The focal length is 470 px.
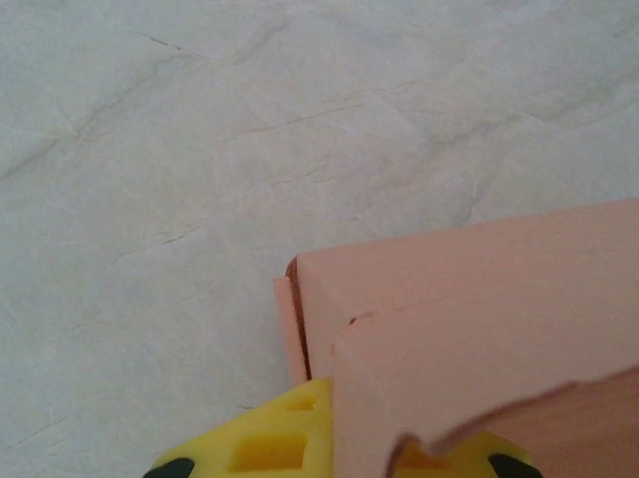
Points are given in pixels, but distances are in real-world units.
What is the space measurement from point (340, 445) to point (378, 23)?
0.830 ft

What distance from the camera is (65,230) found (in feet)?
0.667

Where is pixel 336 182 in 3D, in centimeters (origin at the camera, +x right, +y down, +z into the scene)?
(0.8, -2.7, 22.2)

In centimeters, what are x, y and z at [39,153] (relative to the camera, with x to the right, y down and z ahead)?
(-12.9, -3.9, 21.7)

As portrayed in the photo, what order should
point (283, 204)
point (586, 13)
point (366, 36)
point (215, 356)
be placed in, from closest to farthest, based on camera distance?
point (215, 356) < point (283, 204) < point (366, 36) < point (586, 13)

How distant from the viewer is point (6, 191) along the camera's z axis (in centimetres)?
20.9

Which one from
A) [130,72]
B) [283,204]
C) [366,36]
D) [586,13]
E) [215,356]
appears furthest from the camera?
[586,13]

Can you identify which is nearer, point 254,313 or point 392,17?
point 254,313

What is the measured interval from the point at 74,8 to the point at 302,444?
0.272 m

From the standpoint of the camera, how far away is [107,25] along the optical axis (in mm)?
250

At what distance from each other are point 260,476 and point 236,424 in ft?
0.049

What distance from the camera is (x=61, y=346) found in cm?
18.5

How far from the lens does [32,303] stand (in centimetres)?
19.1

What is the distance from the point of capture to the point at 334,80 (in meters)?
0.246

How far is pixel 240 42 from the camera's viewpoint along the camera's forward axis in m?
0.251

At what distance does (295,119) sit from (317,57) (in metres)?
0.043

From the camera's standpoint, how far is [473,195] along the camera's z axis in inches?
8.84

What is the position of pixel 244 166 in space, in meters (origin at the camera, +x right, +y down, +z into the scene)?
(-0.035, -0.034, 0.222)

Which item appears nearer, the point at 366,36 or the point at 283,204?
the point at 283,204

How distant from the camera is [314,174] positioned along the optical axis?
22.3 centimetres

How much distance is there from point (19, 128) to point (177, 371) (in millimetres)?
140

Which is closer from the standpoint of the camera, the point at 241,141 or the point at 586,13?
the point at 241,141

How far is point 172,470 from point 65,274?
0.526 feet
